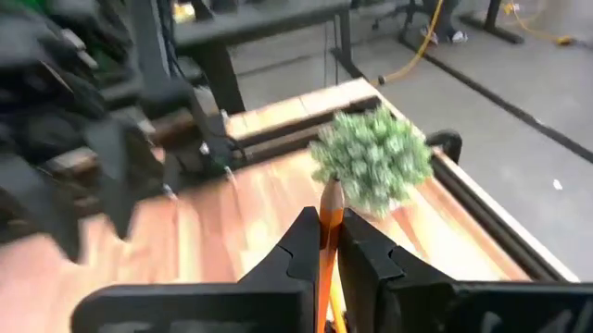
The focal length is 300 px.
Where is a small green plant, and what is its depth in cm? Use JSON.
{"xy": [369, 151], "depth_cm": 35.6}
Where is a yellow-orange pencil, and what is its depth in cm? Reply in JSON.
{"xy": [332, 197], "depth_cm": 9.4}
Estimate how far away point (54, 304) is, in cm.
40.2
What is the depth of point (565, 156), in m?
1.47
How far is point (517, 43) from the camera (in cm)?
244.9
